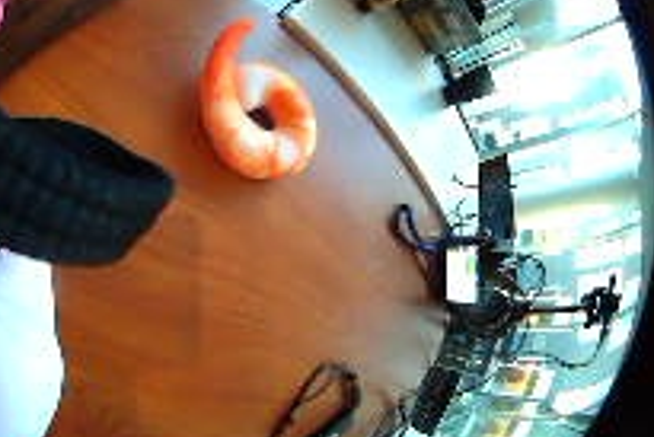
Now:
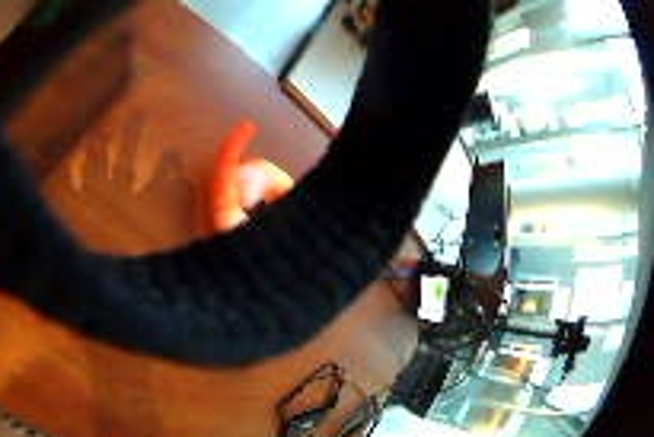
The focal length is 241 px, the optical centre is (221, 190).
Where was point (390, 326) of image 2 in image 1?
[416, 319]
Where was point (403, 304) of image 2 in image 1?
[430, 286]
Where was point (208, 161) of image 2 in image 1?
[206, 70]
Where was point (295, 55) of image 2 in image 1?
[294, 1]
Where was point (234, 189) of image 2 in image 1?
[230, 80]
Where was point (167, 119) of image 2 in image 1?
[163, 28]
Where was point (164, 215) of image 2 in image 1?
[150, 116]
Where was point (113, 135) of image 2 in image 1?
[104, 34]
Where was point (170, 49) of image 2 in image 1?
out of view
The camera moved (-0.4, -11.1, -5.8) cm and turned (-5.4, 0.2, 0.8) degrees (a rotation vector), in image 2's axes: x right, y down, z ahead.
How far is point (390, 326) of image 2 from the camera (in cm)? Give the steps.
In image 1: (416, 319)
Lens distortion: too large to triangulate
Depth by eye ≈ 41.5 cm
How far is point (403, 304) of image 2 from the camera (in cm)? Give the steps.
In image 1: (430, 286)
Lens distortion: too large to triangulate
Depth by eye ≈ 43.2 cm
